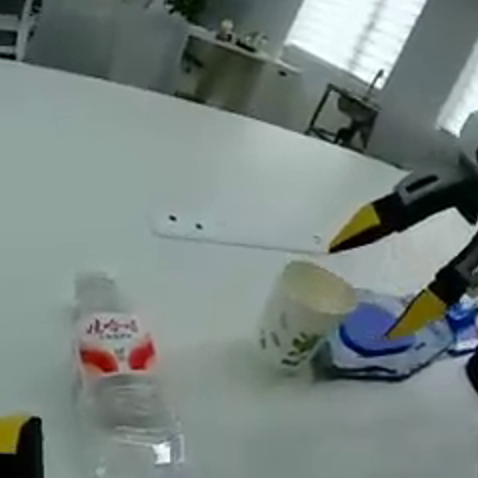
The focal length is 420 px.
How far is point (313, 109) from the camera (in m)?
3.808
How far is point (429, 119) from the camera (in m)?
2.869
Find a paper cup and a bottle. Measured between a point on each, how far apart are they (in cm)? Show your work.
Paper cup: at (311, 301), depth: about 32.0 cm
Bottle: at (133, 435), depth: about 19.8 cm
Offset across the image: about 11.9 cm
Depth offset = 32.0 - 19.8 = 12.2 cm
Straight-line distance = sqrt(offset across the image^2 + depth offset^2) = sqrt(11.9^2 + 12.2^2) = 17.0 cm
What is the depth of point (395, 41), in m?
3.241
